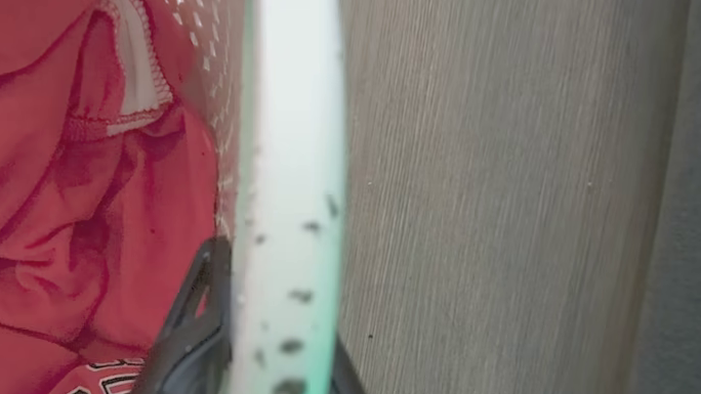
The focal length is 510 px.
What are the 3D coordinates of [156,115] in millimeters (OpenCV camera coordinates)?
(-74, -31, 183)

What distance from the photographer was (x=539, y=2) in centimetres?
28.2

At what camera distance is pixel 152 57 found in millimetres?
172

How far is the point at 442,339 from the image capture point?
11.21 inches

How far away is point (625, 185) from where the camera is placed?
0.29 metres

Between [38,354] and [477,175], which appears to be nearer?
[38,354]

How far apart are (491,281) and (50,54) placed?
0.774 ft

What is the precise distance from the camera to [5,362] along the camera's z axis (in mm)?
160

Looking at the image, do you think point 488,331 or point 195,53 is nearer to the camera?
point 195,53

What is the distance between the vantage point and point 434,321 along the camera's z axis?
28.4cm

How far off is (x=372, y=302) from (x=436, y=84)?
119mm

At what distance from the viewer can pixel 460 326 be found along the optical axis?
28.6 centimetres

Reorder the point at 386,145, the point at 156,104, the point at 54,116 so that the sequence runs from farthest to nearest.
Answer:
1. the point at 386,145
2. the point at 156,104
3. the point at 54,116

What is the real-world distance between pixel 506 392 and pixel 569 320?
0.05m

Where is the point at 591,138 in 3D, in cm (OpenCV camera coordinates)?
(12.2, -3.1, 29.0)

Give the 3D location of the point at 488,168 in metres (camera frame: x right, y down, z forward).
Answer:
(0.069, -0.015, 0.283)

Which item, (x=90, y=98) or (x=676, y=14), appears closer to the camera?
(x=90, y=98)

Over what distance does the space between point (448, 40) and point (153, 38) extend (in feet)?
0.53

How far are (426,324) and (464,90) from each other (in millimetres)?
124

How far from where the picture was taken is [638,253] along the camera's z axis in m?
0.30

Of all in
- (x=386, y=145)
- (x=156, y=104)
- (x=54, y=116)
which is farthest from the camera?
(x=386, y=145)

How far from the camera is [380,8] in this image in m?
0.27

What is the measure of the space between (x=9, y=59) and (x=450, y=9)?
0.22 m
